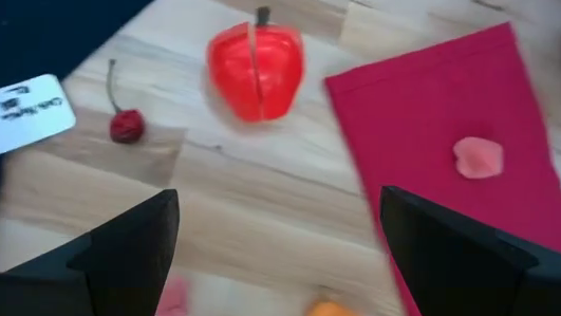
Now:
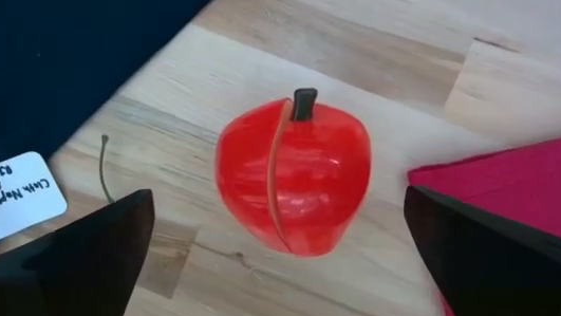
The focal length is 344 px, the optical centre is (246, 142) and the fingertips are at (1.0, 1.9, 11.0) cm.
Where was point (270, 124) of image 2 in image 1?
[244, 31]
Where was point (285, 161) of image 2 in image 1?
[257, 49]
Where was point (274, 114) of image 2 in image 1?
[244, 28]
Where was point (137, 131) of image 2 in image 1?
[135, 60]
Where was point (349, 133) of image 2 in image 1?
[291, 37]
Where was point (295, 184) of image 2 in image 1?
[264, 64]
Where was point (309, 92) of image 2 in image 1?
[265, 8]
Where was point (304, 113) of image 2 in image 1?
[264, 25]
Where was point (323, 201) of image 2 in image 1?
[282, 76]
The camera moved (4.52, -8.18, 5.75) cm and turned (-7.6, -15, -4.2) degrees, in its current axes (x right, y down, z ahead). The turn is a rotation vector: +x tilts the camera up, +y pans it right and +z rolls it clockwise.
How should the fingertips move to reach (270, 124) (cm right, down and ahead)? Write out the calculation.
Match in image 1: (244, 31)
Lens distortion: small
Corrected for the turn = (244, 31) rotated by (7.6, 15, 4.2) degrees = (349, -24)
Disparity in y = -24 − 124 = -148 px
Pixels from centre = -24 − 142 = -166 px
Depth = (focal length × move down − pixels from centre × move ahead) / disparity = (344 × (-8.18) − (-166) × 5.75) / (-148) = (-2813.92 − (-954.5)) / (-148) = -1859.42 / (-148) = 12.6 cm
Right of the camera = (x − centre x) × depth / focal length = (270 − 246) × 12.6 / 344 = 0.9 cm
Down from the camera = (y − centre y) × depth / focal length = (124 − 142) × 12.6 / 344 = -0.7 cm
From the fingertips = (right, down, depth) − fingertips = (0.9, -0.7, 12.6) − (1.0, 1.9, 11.0) = (-0.1, -2.6, 1.6) cm
Between the fingers? no
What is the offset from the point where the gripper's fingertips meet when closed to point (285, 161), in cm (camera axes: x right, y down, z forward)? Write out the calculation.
Match in image 1: (257, 49)
Lens distortion: small
Corrected for the turn = (257, 49) rotated by (7.6, 15, 4.2) degrees = (362, -4)
Disparity in y = -4 − 161 = -165 px
Pixels from centre = -4 − 142 = -146 px
Depth = (focal length × move down − pixels from centre × move ahead) / disparity = (344 × (-8.18) − (-146) × 5.75) / (-165) = (-2813.92 − (-839.5)) / (-165) = -1974.42 / (-165) = 12.0 cm
Right of the camera = (x − centre x) × depth / focal length = (285 − 246) × 12.0 / 344 = 1.4 cm
Down from the camera = (y − centre y) × depth / focal length = (161 − 142) × 12.0 / 344 = 0.7 cm
From the fingertips = (right, down, depth) − fingertips = (1.4, 0.7, 12.0) − (1.0, 1.9, 11.0) = (0.4, -1.2, 1.0) cm
Between the fingers? maybe
